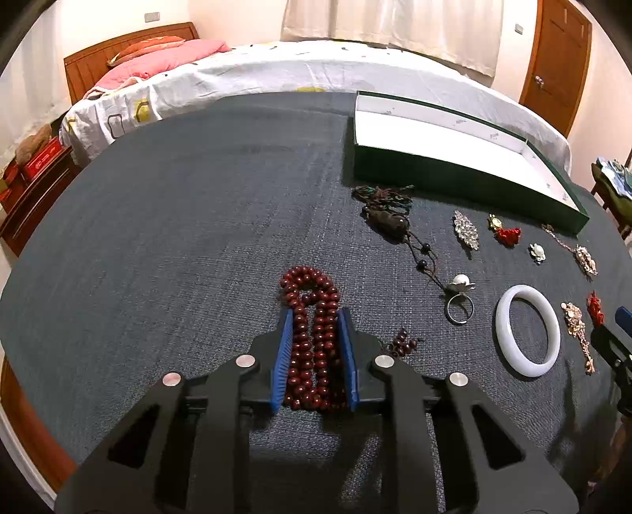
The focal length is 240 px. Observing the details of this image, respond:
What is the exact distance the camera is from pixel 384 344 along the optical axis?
0.120 metres

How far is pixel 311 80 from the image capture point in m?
0.475

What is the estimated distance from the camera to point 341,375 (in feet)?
0.348

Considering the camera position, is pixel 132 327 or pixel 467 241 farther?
pixel 467 241

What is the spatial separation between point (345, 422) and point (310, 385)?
2.6 centimetres

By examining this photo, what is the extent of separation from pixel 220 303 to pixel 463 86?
0.664 m

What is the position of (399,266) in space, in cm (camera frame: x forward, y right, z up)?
(15.1, 5.3, -0.7)

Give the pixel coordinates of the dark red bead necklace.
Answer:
(310, 301)

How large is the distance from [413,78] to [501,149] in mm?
283

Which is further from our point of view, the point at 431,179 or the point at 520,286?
the point at 431,179

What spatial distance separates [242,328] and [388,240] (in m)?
0.111

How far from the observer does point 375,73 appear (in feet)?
1.451

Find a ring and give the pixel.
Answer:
[458, 305]

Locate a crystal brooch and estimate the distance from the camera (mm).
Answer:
[466, 229], 165 mm

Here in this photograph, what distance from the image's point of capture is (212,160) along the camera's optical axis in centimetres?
23.0

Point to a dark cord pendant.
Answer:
[389,220]

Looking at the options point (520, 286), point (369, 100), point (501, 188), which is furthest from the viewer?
point (369, 100)

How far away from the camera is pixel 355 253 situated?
0.516 ft

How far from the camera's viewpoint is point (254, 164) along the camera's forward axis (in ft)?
0.729

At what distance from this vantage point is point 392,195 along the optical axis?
18.8 cm

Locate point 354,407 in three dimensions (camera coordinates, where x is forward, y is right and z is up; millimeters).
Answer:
(64, 12, -47)
